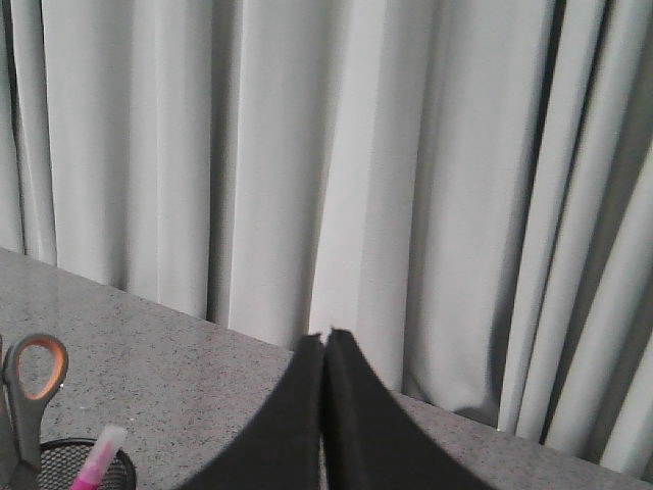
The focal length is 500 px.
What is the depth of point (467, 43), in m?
0.511
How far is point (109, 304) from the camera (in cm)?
69.2
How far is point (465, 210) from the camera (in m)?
0.560
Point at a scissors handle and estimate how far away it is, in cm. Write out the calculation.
Pixel: (28, 407)
Edges: (15, 439), (44, 334)
Apparent size = sqrt((44 - 15)**2 + (439 - 334)**2) = 109 px
True size ~ 6.9 cm
Distance = focal length * true size / apparent size = 500 * 6.9 / 109 = 31.7 cm
